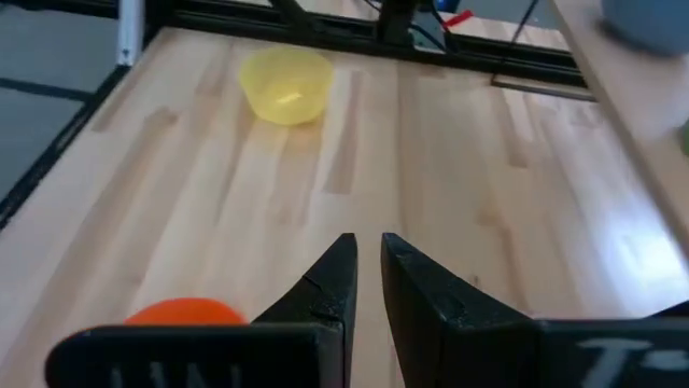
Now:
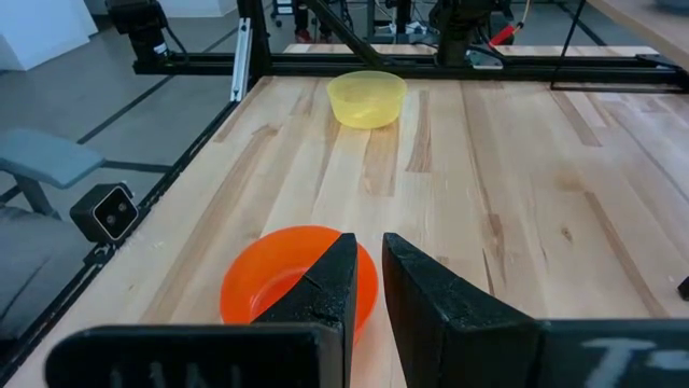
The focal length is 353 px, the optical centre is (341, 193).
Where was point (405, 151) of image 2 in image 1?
[325, 160]
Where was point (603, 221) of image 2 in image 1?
[512, 266]
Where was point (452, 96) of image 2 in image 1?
[387, 84]
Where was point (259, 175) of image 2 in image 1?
[149, 186]
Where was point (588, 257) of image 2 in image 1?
hidden
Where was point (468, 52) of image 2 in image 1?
[410, 30]
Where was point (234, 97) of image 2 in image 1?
[123, 59]
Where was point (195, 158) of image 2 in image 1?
[65, 154]
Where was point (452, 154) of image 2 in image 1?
[377, 169]
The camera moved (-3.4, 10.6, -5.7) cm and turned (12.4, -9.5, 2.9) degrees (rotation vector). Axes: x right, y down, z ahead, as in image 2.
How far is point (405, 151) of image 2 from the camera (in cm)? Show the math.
Match in image 1: (325, 160)
Lens distortion: small
Corrected for the turn = (325, 160) rotated by (-12.4, 9.5, -2.9) degrees = (384, 236)
Parallax in y = 236 − 151 = 85 px
Pixels from centre = 236 − 193 = 43 px
Depth = (focal length × move down − pixels from centre × move ahead) / parallax = (353 × 10.6 − 43 × (-5.7)) / 85 = (3741.8 − (-245.1)) / 85 = 3986.9 / 85 = 46.9 cm
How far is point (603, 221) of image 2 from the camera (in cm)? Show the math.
Match in image 1: (512, 266)
Lens distortion: small
Corrected for the turn = (512, 266) rotated by (-12.4, 9.5, -2.9) degrees = (615, 352)
Parallax in y = 352 − 221 = 131 px
Pixels from centre = 352 − 193 = 159 px
Depth = (focal length × move down − pixels from centre × move ahead) / parallax = (353 × 10.6 − 159 × (-5.7)) / 131 = (3741.8 − (-906.3)) / 131 = 4648.1 / 131 = 35.5 cm
